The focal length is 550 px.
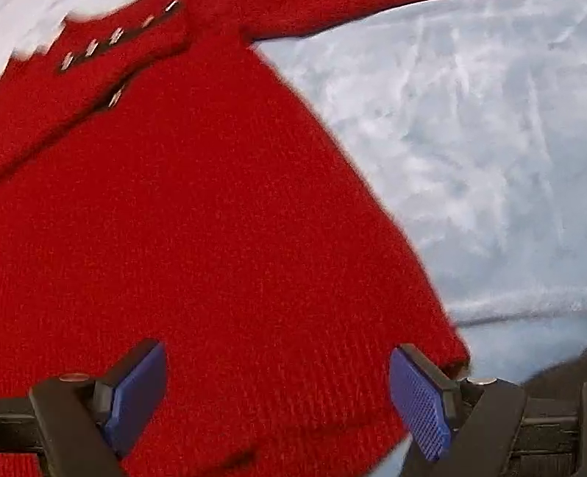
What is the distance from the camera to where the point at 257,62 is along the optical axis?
45.6cm

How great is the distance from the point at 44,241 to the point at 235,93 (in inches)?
8.16

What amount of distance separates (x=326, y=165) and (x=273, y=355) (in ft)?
0.43

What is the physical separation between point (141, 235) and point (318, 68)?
20.1cm

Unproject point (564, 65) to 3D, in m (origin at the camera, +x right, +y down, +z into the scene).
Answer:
(0.202, -0.127, 0.359)

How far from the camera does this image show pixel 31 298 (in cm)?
40.9

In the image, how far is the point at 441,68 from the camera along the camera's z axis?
1.310ft

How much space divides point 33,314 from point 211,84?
0.25 m

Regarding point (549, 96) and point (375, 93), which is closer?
point (549, 96)

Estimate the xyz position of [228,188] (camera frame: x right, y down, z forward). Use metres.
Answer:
(-0.047, -0.036, 0.392)

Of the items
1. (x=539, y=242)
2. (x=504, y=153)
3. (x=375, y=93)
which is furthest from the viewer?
(x=375, y=93)

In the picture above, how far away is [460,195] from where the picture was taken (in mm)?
338

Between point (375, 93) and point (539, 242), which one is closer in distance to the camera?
point (539, 242)

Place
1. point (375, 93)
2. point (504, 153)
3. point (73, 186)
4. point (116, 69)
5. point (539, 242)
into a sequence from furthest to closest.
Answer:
1. point (116, 69)
2. point (73, 186)
3. point (375, 93)
4. point (504, 153)
5. point (539, 242)

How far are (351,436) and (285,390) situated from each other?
45 millimetres

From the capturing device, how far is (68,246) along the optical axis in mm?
425

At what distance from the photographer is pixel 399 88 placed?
40.5 cm

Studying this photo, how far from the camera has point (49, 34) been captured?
0.70 m

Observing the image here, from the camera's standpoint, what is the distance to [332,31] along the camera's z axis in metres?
0.47

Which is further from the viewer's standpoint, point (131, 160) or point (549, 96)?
point (131, 160)

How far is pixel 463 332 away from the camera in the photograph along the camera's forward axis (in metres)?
0.29

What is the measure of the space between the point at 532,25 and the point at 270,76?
221 mm

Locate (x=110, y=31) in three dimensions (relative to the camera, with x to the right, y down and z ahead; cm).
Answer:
(-20.9, -23.7, 57.5)
